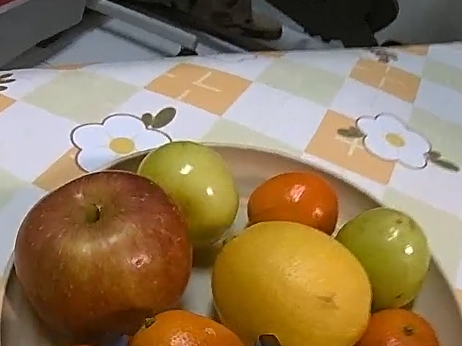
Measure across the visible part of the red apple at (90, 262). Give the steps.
Physical size ≈ 6.4 cm
Edge pixels: (26, 299), (182, 212)
Apparent size = √((182 − 26)² + (299 − 212)²) = 179 px
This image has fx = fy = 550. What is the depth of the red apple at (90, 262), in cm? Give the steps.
Depth = focal length × physical size / apparent size = 550 × 6.4 / 179 = 19.7 cm
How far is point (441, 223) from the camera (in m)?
0.301
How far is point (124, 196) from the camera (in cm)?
19.4
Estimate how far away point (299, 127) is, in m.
0.342
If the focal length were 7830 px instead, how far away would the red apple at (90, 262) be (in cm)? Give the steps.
Depth = focal length × physical size / apparent size = 7830 × 6.4 / 179 = 280.0 cm
